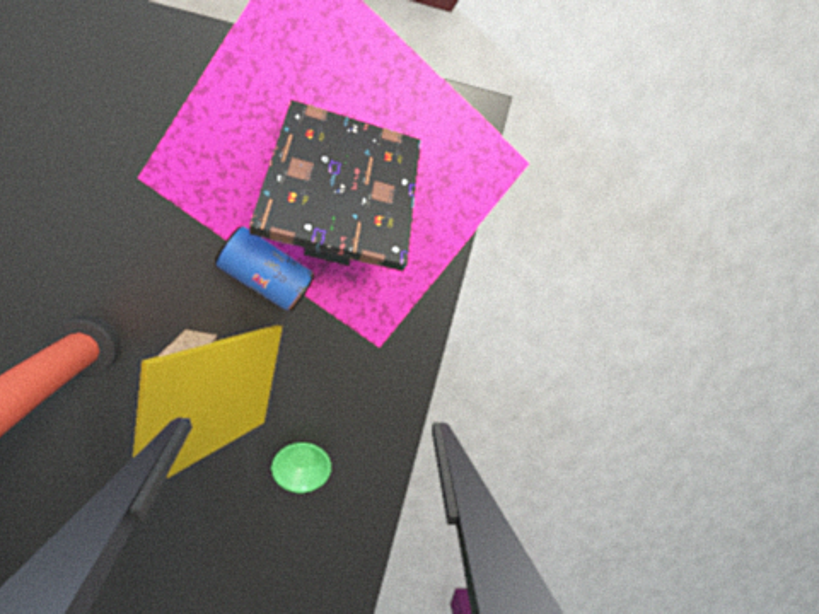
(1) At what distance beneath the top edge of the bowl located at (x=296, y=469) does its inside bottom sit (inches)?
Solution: 1 inch
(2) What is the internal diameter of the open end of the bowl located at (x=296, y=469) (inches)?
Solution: 4 inches
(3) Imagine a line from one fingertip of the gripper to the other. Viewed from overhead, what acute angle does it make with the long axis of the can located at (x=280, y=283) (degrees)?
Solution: 35 deg
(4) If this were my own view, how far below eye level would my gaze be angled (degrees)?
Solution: 70 deg
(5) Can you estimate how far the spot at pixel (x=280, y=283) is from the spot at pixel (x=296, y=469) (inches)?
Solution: 14 inches
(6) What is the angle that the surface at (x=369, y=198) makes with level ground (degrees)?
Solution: 40 deg
